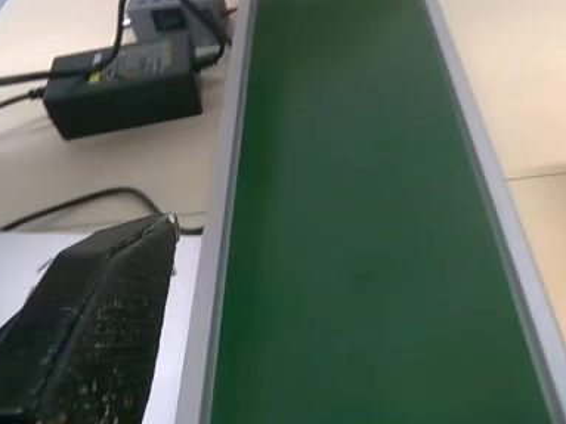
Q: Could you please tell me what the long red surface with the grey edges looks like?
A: The long surface with grey edges is actually green, and it looks smooth and plain.
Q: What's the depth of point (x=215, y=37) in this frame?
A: 16.1 inches.
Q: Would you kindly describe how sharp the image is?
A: Somewhat soft and blurry.
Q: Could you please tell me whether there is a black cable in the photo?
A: Yes, there is.
